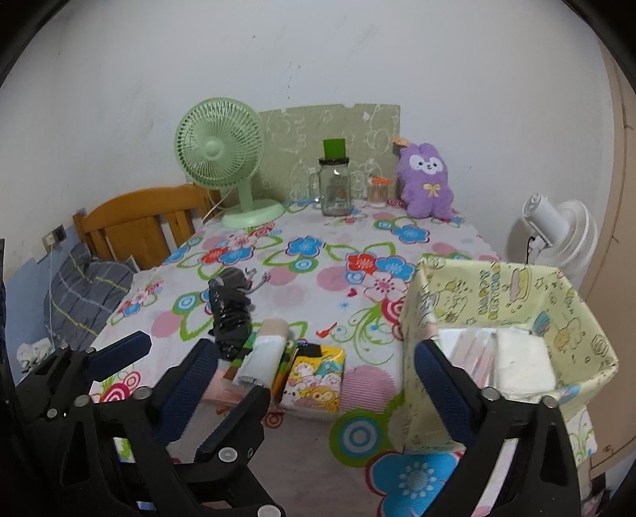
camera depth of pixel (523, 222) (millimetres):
626
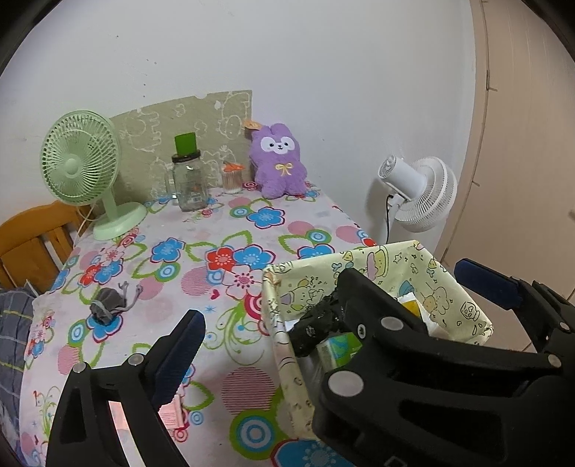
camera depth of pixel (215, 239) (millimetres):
425
